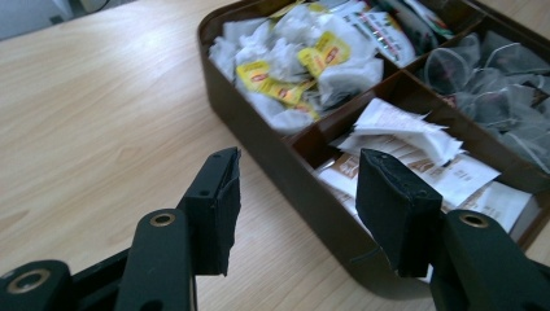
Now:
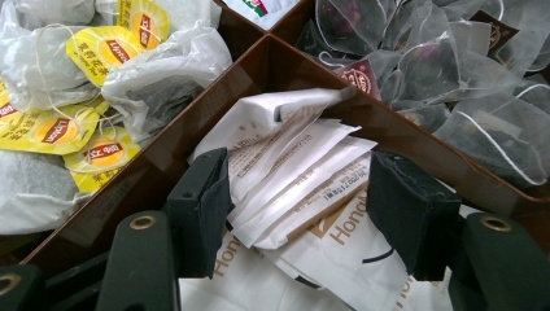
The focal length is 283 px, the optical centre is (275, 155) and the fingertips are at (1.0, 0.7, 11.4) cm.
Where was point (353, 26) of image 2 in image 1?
[449, 76]
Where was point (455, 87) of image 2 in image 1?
[508, 119]
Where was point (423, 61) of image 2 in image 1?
[489, 101]
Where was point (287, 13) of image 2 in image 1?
[413, 61]
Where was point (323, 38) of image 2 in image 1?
[427, 80]
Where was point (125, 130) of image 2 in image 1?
[310, 102]
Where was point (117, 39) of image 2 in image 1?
[318, 56]
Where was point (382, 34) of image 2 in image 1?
[463, 85]
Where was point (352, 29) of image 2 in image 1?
[447, 77]
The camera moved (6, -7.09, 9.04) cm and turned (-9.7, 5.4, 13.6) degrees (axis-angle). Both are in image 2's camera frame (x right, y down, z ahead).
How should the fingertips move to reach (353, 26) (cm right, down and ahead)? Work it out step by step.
Match in image 1: (449, 76)
Lens distortion: small
With the camera's turn undone = (449, 76) rotated by (9.7, -5.4, -13.6) degrees = (396, -11)
Shift in x = 396 - 353 = 43 px
Pixels from centre = 396 - 275 = 121 px
Depth = (focal length × move right - pixels from centre × move ahead) / shift = (283 × 6 - 121 × 9.04) / 43 = (1698 - 1093.84) / 43 = 604.16 / 43 = 14.1 cm
Right of the camera ≈ 4.0 cm
Down from the camera ≈ -6.6 cm
Offset = (right, down, depth) - fingertips = (4.0, -6.6, 14.1) - (1.0, 0.7, 11.4) = (3.0, -7.3, 2.7) cm
Between the fingers? no
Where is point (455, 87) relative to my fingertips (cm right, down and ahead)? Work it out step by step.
Match in image 1: (508, 119)
Lens distortion: small
With the camera's turn undone = (508, 119) rotated by (9.7, -5.4, -13.6) degrees = (457, 23)
Shift in y = 23 - 87 = -64 px
Pixels from centre = 23 - 155 = -132 px
Depth = (focal length × move down - pixels from centre × move ahead) / shift = (283 × (-7.09) - (-132) × 9.04) / (-64) = (-2006.47 - (-1193.28)) / (-64) = -813.19 / (-64) = 12.7 cm
Right of the camera ≈ 8.2 cm
Down from the camera ≈ -3.1 cm
Offset = (right, down, depth) - fingertips = (8.2, -3.1, 12.7) - (1.0, 0.7, 11.4) = (7.2, -3.8, 1.3) cm
Between the fingers? no
